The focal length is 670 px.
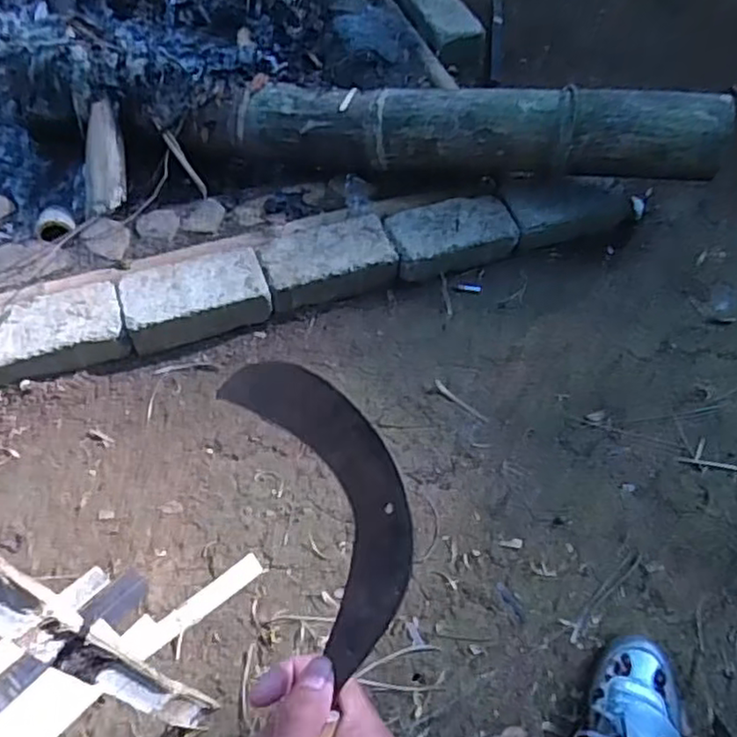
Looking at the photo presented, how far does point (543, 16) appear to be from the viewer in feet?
5.004

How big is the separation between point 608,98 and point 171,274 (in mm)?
706

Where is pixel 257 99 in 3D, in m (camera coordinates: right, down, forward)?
(-0.180, -0.434, 1.085)

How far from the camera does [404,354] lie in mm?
1015

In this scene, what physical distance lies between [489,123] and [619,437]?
503 millimetres

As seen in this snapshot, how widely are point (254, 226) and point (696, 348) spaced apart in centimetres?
72.3

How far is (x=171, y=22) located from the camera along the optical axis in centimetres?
139.5

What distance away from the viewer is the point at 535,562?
835mm

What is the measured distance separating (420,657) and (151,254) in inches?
27.95

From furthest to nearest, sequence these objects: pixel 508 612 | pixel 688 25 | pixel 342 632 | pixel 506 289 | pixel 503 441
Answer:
pixel 688 25, pixel 506 289, pixel 503 441, pixel 508 612, pixel 342 632

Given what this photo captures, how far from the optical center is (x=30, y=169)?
4.138 ft

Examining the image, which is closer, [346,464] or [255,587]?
[346,464]

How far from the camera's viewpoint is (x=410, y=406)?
962 millimetres

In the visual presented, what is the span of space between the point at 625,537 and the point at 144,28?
1321 mm

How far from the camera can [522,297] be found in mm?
1084

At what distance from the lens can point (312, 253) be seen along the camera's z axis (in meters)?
1.036

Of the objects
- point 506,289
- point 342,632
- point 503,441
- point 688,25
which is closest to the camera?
point 342,632

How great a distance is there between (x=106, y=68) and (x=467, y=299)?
2.411 ft

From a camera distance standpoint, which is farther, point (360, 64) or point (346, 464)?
point (360, 64)

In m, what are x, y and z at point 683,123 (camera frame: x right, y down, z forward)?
(0.454, -0.353, 0.968)

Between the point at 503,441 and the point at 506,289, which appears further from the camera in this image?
the point at 506,289

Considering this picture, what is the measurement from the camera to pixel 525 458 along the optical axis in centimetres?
92.1

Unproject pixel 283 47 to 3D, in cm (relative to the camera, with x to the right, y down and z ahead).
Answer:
(-18.0, -67.9, 142.2)
